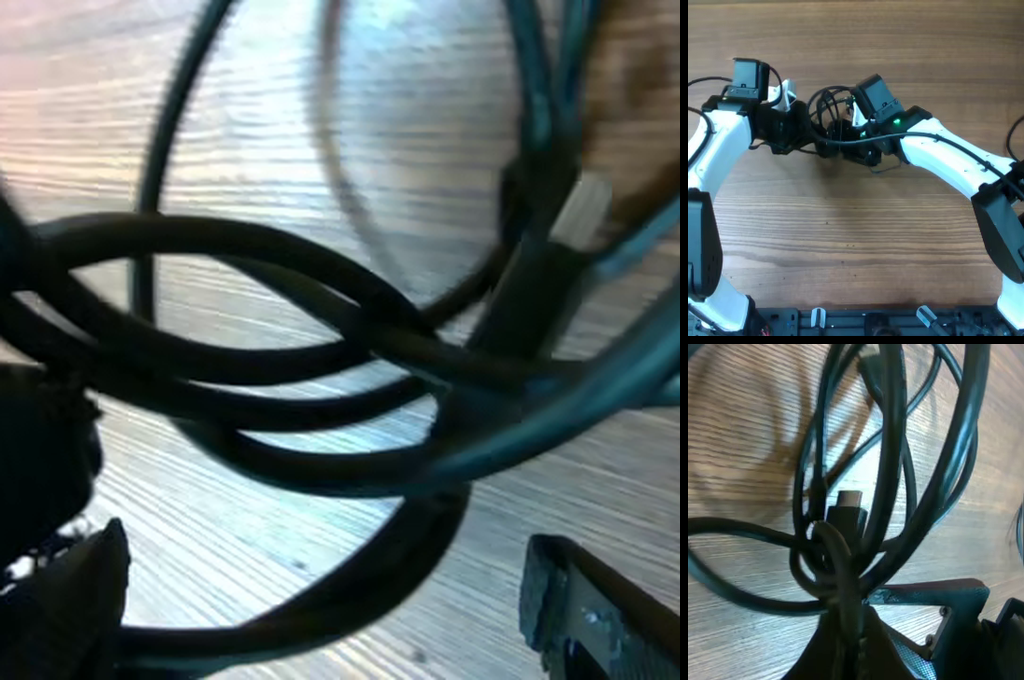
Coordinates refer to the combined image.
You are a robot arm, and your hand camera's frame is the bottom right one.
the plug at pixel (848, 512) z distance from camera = 156 millimeters
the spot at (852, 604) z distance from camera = 79 millimeters
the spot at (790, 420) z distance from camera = 156 millimeters
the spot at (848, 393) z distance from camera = 173 millimeters
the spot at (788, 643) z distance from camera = 213 millimeters
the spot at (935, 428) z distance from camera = 237 millimeters
